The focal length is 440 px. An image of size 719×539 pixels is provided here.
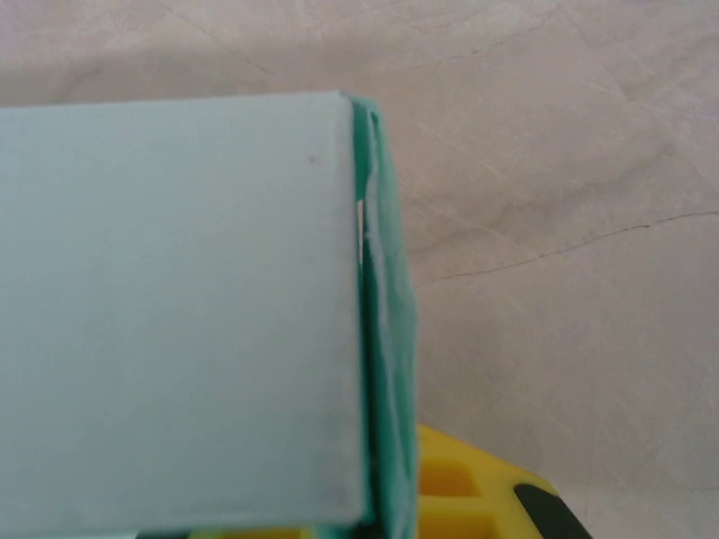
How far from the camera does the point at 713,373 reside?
11.9cm

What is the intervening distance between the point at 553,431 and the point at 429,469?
0.07 m

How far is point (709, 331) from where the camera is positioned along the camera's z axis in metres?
0.12

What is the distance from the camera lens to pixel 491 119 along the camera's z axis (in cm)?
14.5

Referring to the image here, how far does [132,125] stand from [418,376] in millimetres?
102

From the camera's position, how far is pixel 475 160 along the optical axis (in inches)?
5.64

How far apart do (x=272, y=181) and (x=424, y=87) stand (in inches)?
4.31

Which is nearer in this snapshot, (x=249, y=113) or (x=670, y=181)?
(x=249, y=113)

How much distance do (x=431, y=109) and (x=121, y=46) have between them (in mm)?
135

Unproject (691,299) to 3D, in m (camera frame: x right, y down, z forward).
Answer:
(0.095, 0.008, 0.123)

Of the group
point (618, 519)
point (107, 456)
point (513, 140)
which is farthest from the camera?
point (513, 140)

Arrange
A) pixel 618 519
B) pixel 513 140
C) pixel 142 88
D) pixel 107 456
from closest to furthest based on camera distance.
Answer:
1. pixel 107 456
2. pixel 618 519
3. pixel 513 140
4. pixel 142 88

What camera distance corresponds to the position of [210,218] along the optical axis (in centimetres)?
6.0

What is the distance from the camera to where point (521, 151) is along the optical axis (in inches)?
5.54

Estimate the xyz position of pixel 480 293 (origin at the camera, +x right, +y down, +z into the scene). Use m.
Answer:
(0.039, 0.007, 0.135)

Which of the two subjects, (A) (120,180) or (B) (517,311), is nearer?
(A) (120,180)

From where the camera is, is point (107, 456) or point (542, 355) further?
point (542, 355)

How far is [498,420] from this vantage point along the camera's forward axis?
12.7 cm

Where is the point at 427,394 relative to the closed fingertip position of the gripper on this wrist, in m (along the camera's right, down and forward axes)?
(0.021, 0.002, 0.040)

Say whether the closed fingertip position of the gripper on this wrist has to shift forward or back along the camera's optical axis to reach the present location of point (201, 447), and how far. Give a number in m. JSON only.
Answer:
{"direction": "back", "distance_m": 0.043}

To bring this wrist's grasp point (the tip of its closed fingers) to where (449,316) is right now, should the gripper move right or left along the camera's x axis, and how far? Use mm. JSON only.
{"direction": "right", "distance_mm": 28}

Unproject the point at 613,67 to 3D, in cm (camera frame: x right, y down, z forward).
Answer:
(8.3, -6.5, 14.0)

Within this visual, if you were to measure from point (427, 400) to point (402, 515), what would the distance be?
7.9cm

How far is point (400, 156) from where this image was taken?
14.9 centimetres

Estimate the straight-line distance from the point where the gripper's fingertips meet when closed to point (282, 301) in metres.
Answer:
0.05

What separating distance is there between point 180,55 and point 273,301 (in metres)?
0.16

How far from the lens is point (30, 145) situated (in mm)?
64
